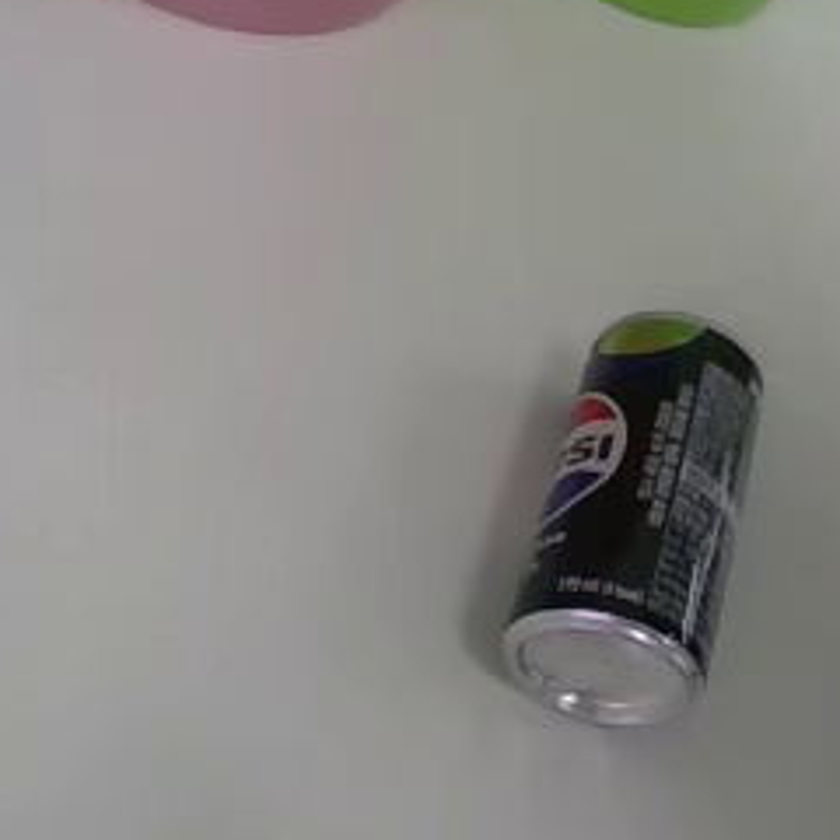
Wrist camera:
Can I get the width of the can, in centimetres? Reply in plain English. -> My estimate is 5.0 cm.
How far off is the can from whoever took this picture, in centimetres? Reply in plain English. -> 34.5 cm, roughly.
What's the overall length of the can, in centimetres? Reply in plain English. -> I'd say 11.3 cm.
